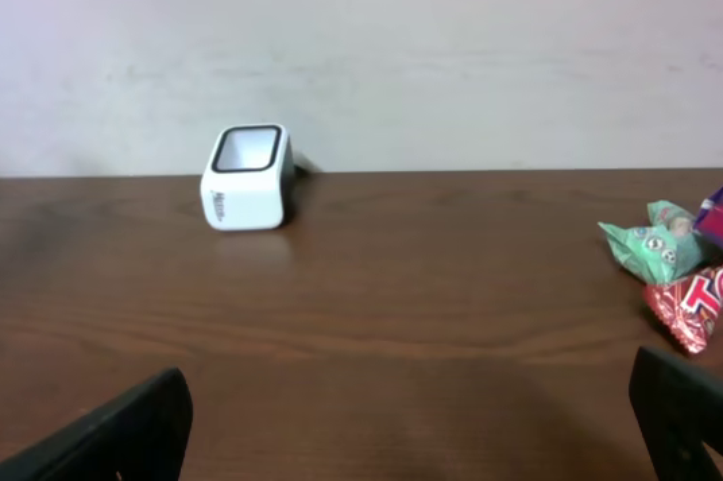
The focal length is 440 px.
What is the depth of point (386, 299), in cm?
38.3
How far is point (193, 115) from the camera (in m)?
0.604
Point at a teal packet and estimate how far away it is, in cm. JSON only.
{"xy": [658, 251], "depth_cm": 36.5}
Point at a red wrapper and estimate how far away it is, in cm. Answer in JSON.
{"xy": [685, 301], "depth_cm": 30.8}
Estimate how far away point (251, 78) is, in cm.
57.0
